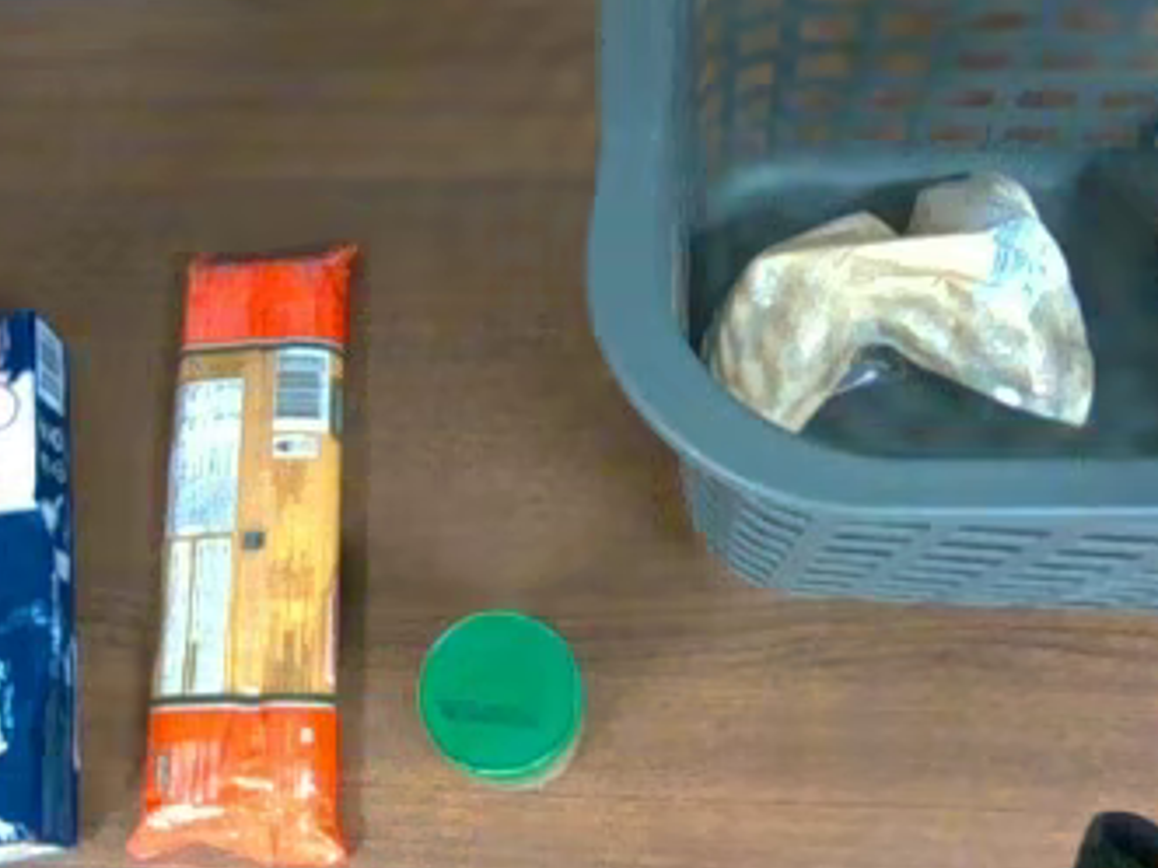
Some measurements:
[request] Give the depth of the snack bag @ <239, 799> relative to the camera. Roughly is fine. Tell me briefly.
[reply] About 50 centimeters from the camera.
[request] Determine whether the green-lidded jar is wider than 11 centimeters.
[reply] No
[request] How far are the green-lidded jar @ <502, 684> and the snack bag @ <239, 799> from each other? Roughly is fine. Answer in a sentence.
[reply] It comes to 14 centimeters.
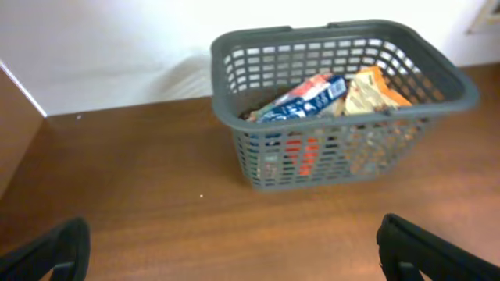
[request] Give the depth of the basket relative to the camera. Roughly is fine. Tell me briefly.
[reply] About 46 centimeters from the camera.
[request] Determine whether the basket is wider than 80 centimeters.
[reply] No
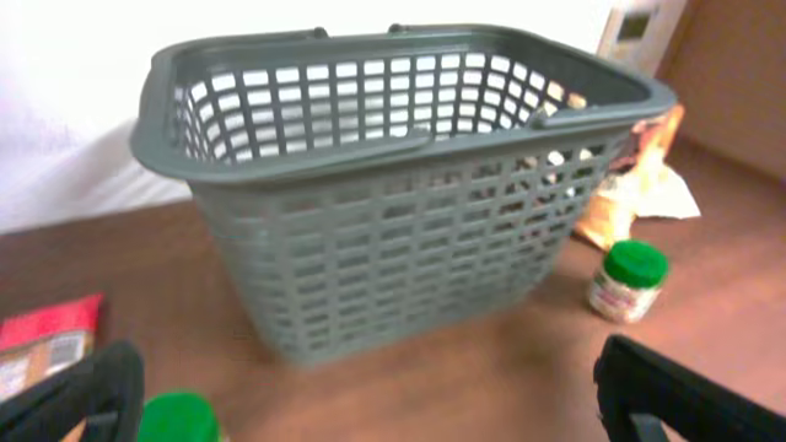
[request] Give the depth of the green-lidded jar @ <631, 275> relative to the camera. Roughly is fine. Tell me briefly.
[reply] About 45 centimeters from the camera.
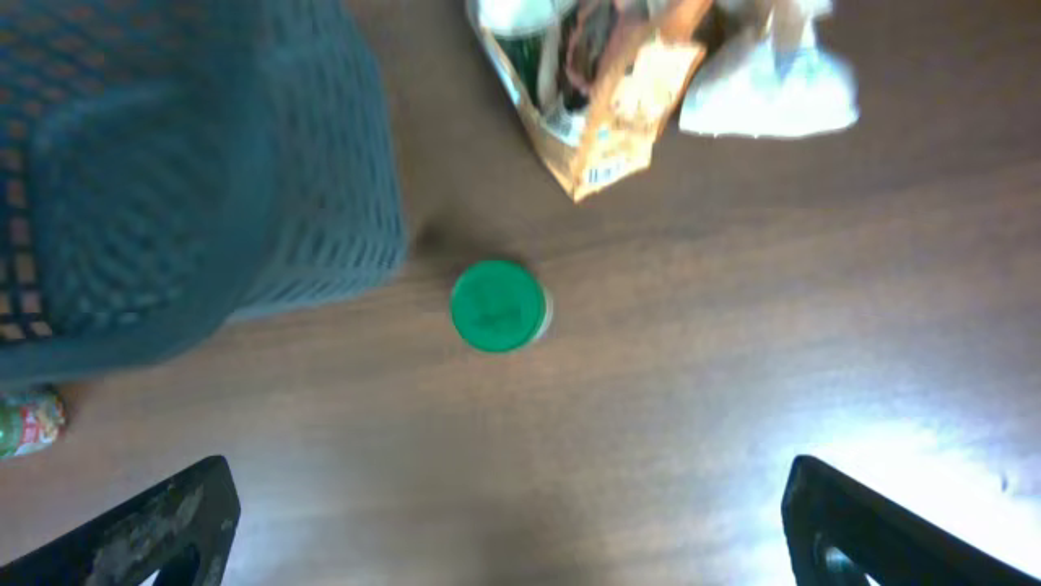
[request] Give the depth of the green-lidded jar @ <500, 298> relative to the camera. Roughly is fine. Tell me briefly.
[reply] About 37 centimeters from the camera.
